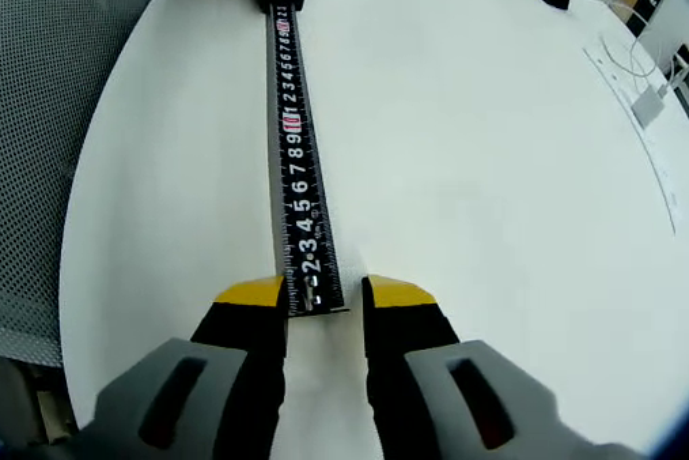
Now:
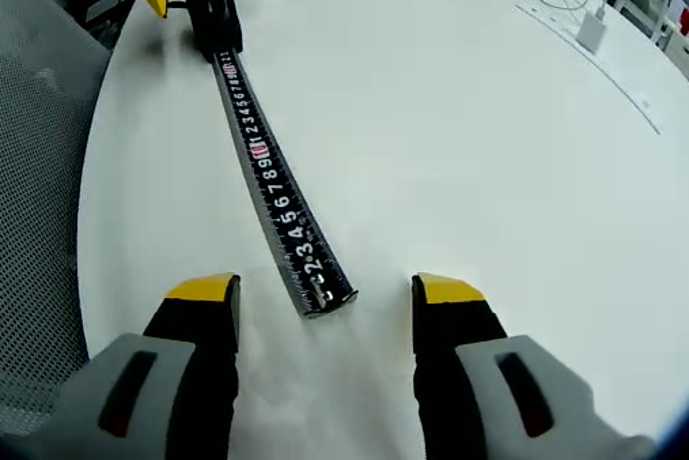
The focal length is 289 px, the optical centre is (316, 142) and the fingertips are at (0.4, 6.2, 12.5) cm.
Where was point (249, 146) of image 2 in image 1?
[282, 115]
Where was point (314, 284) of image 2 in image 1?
[306, 285]
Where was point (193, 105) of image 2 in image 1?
[235, 53]
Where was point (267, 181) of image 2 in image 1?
[290, 159]
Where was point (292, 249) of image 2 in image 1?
[296, 242]
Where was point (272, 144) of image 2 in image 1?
[307, 120]
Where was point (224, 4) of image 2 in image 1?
out of view
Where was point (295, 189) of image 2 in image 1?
[317, 177]
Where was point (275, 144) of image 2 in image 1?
[309, 121]
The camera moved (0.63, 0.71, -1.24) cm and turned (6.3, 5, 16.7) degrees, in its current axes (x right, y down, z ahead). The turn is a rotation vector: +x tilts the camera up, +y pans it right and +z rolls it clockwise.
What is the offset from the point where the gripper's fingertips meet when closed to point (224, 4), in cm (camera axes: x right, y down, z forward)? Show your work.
Match in image 1: out of view, so can't triangulate
Estimated depth ≈ 23.4 cm
Right of the camera ≈ -8.4 cm
Down from the camera ≈ -12.6 cm
From the fingertips = (right, down, depth) − fingertips = (-8.4, -12.6, 23.4) − (0.4, 6.2, 12.5) = (-8.8, -18.8, 10.9) cm
Between the fingers? no
